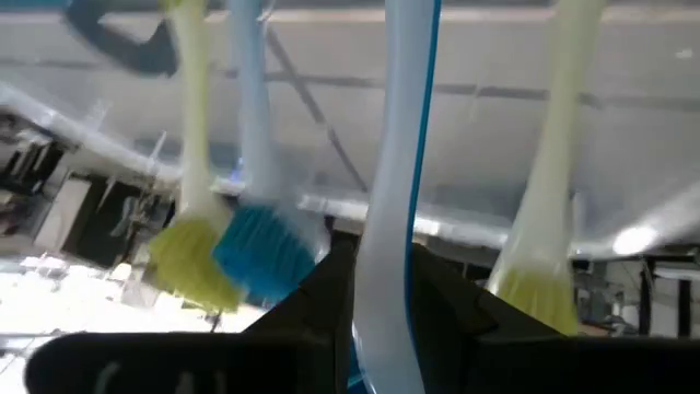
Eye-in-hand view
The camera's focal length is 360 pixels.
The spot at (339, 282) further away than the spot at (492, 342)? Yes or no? yes
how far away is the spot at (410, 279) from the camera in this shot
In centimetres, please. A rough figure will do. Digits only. 9
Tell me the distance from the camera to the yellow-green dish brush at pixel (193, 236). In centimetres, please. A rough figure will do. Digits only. 18
